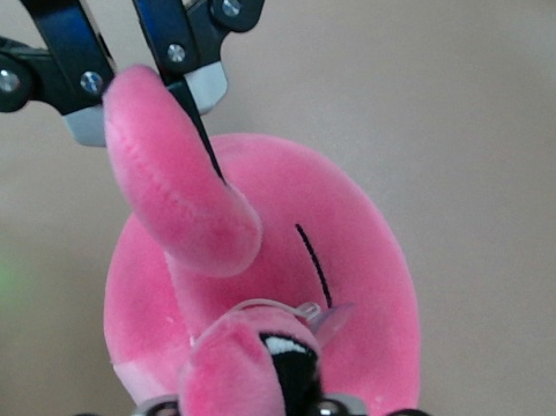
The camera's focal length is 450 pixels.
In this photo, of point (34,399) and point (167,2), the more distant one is point (34,399).
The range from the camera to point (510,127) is 0.511 m.
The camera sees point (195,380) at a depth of 0.116 m.
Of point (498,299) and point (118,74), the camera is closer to point (118,74).
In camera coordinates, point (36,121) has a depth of 0.773 m.
